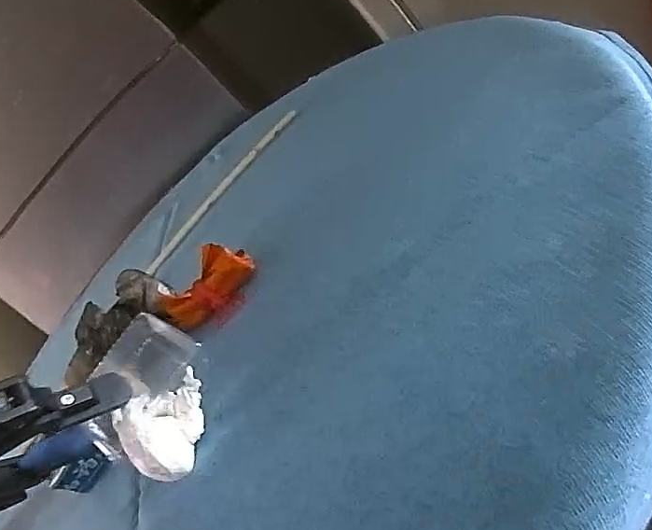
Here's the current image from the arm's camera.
Estimate the camera's range to pixel (371, 409).
~0.237 metres
Estimate the camera's range to pixel (176, 387).
~0.316 metres
Estimate the camera's range to pixel (533, 295).
~0.223 metres
